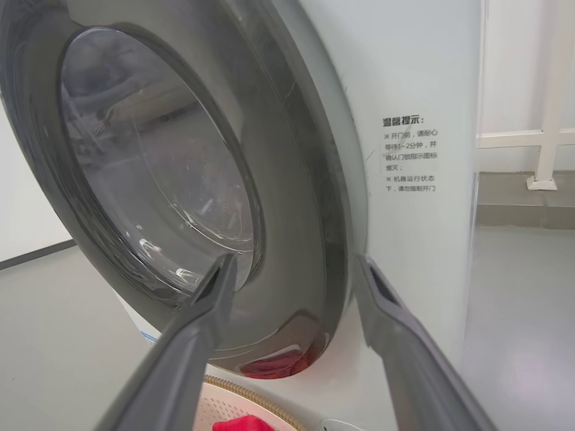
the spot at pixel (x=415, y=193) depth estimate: 19.2cm
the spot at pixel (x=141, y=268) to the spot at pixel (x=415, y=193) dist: 38.3cm
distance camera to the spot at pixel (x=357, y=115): 19.1cm
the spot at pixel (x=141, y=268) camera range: 42.0cm
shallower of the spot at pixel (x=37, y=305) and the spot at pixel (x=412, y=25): the spot at pixel (x=412, y=25)
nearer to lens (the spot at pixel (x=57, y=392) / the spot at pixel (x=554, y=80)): the spot at pixel (x=57, y=392)
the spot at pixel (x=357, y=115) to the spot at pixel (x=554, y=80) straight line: 101.7cm
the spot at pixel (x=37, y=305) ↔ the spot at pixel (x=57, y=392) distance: 58.0cm
